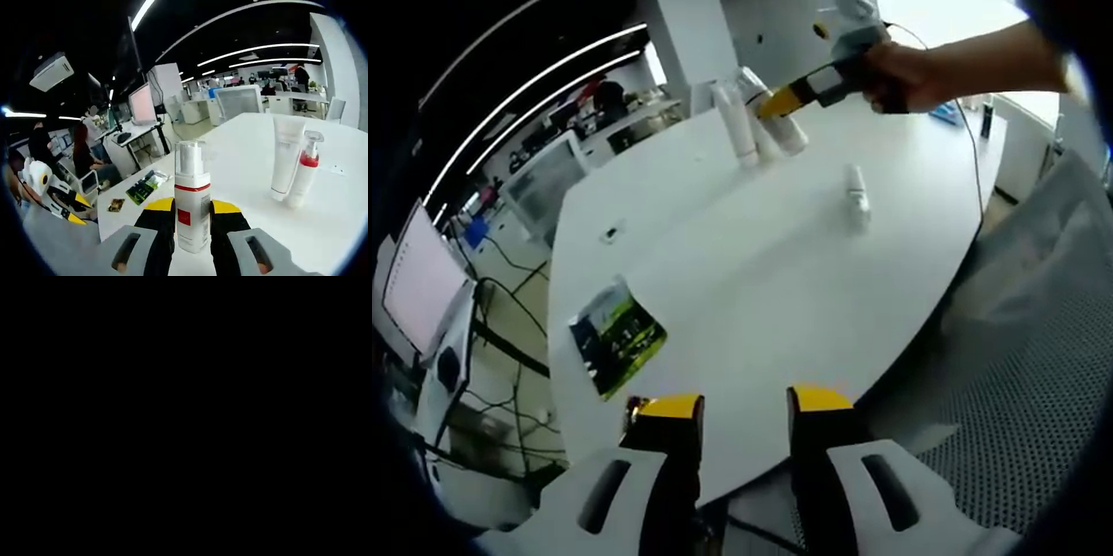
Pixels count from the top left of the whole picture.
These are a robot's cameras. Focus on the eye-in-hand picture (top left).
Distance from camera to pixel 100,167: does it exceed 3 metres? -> No.
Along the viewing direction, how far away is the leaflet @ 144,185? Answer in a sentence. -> It's 0.385 metres away.
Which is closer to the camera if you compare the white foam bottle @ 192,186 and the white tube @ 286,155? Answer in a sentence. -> The nearer one is the white foam bottle.
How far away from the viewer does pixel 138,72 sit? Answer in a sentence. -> Its depth is about 0.438 metres.
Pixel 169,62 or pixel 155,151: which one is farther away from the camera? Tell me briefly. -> Pixel 169,62.
